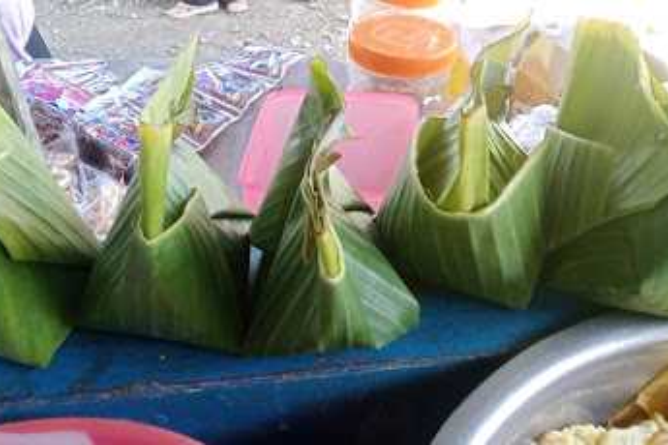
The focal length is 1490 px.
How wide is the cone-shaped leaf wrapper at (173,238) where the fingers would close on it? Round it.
About 0.1 m.
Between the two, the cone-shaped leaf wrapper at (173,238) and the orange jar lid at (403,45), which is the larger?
The cone-shaped leaf wrapper.
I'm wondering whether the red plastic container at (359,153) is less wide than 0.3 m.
Yes.
